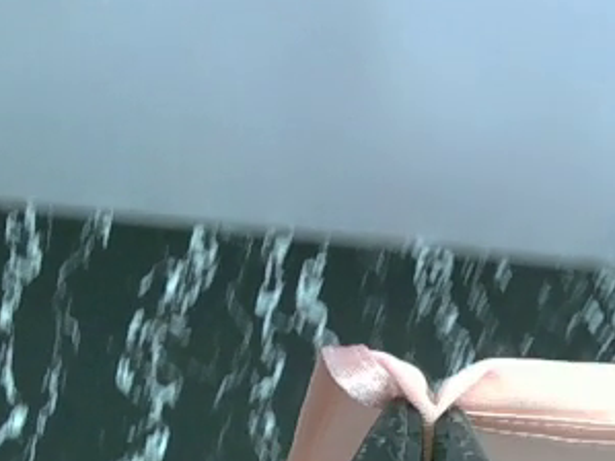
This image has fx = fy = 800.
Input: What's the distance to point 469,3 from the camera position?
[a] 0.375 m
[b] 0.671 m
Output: [b] 0.671 m
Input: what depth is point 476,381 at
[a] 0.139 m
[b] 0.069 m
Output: [a] 0.139 m
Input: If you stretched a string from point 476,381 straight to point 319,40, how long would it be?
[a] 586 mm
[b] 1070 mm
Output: [a] 586 mm
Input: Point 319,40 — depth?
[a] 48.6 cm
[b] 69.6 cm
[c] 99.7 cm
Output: [b] 69.6 cm
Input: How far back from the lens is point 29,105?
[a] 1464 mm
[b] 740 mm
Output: [b] 740 mm
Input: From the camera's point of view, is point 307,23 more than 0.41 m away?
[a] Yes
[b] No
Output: [a] Yes
